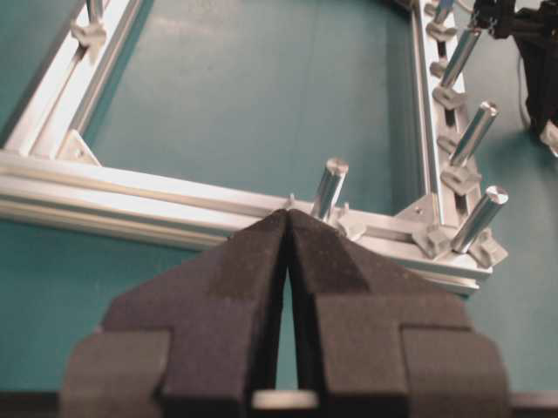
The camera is 29 cm above the work surface.
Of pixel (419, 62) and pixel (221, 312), pixel (419, 62) is lower.
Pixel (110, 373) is 23 cm above the work surface.
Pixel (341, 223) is 3 cm above the work surface.
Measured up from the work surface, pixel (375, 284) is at 23 cm.
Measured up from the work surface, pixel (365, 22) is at 0 cm.
